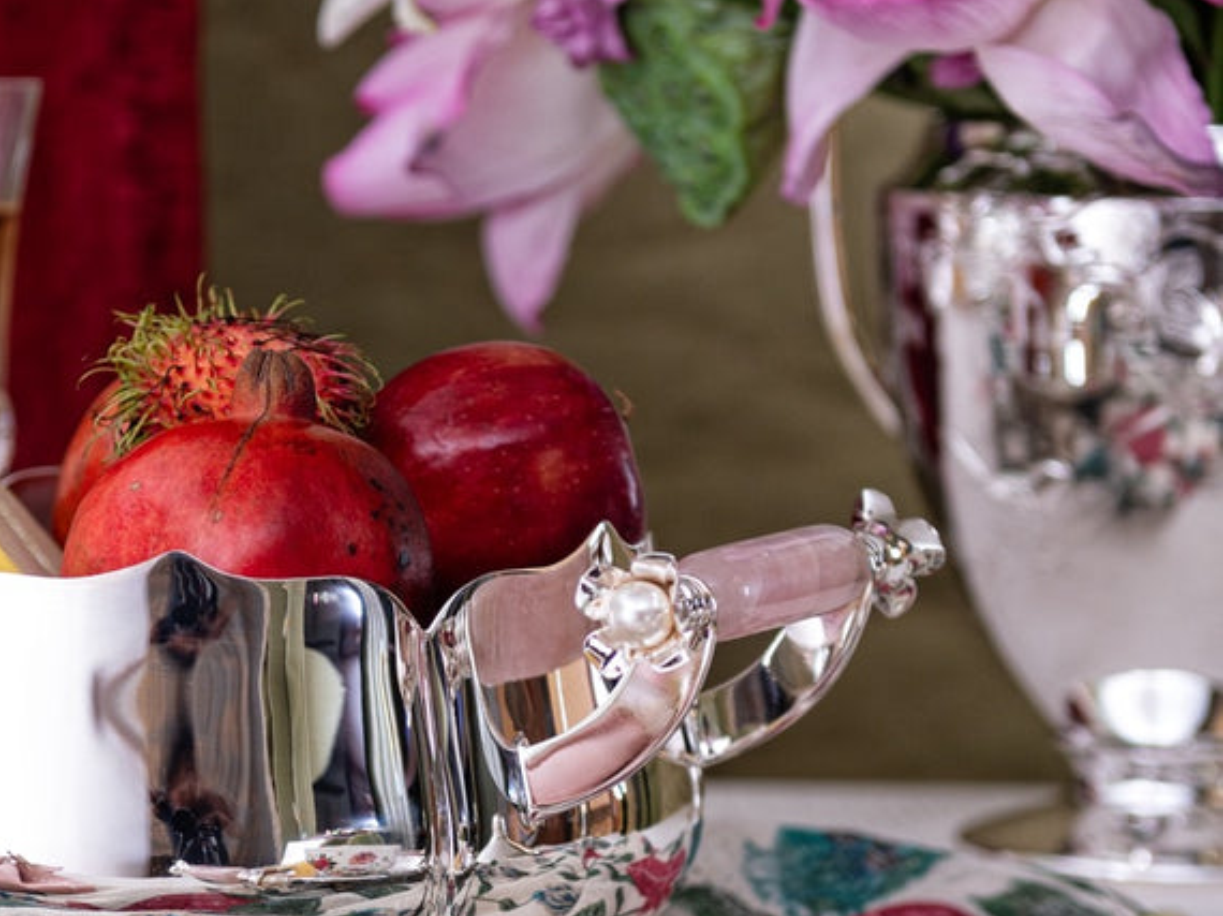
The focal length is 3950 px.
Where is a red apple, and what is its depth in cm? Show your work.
Position in the image: (507, 458)
Edge pixels: (378, 395), (644, 524)
Size in pixels = sqrt((644 - 378)**2 + (524 - 395)**2) = 296 px
Physical size ~ 7.0 cm
Distance = focal length * physical size / size in pixels = 3950 * 7.0 / 296 = 93.4 cm
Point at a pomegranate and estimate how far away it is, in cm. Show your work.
Position in the image: (256, 494)
Edge pixels: (84, 494), (415, 503)
Size in pixels = sqrt((415 - 84)**2 + (503 - 494)**2) = 331 px
Physical size ~ 7.4 cm
Distance = focal length * physical size / size in pixels = 3950 * 7.4 / 331 = 88.3 cm
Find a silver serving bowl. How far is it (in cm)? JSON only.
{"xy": [194, 743], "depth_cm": 84.7}
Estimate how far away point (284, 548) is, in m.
0.870
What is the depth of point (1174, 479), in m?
1.149
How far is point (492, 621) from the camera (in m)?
0.879
